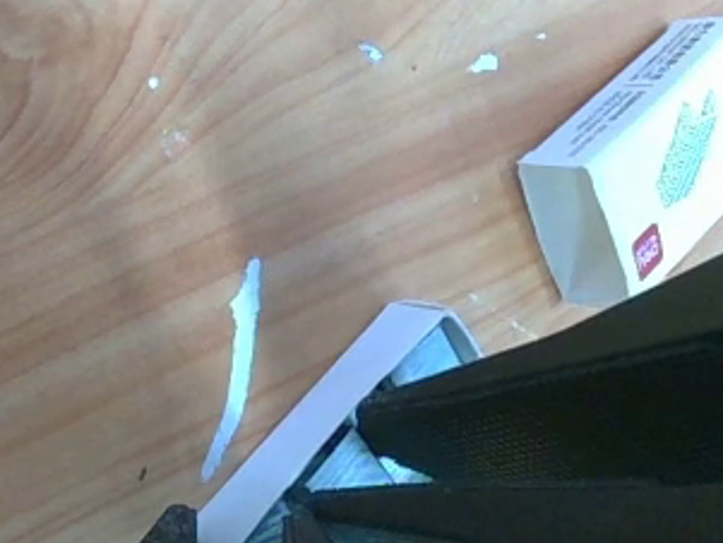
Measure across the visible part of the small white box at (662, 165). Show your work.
True size: about 3.3 cm
Opposite edges: (598, 94), (714, 222)
Size in pixels = sqrt((714 - 598)^2 + (222 - 94)^2) = 173 px
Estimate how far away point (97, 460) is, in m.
0.15
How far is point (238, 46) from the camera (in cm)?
15.0
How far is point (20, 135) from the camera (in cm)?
13.3
